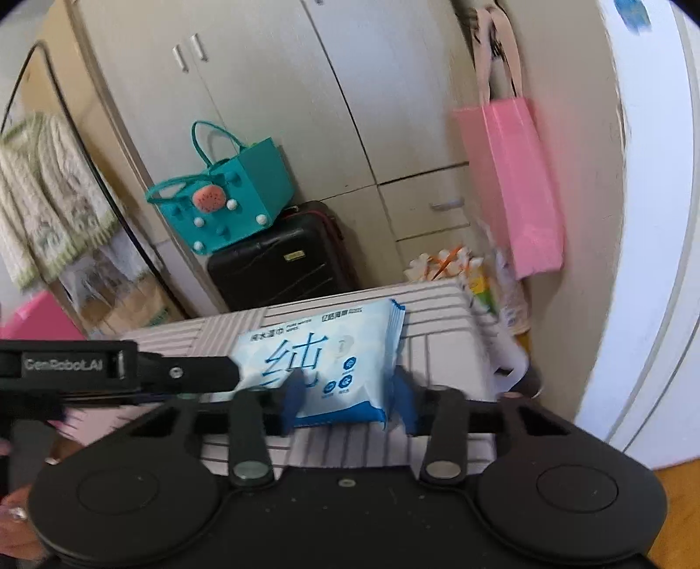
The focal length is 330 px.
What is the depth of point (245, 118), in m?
0.79
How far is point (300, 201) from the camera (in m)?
0.94
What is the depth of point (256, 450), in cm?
6.4
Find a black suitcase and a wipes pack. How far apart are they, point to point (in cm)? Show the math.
Black suitcase: pixel (297, 259), depth ≈ 80.5 cm
Wipes pack: pixel (344, 350), depth ≈ 17.1 cm
Offset in the image plane ≈ 17.9 cm
Depth offset = 80.5 - 17.1 = 63.4 cm
Total distance = sqrt(offset in the image plane^2 + depth offset^2) = sqrt(17.9^2 + 63.4^2) = 65.9 cm
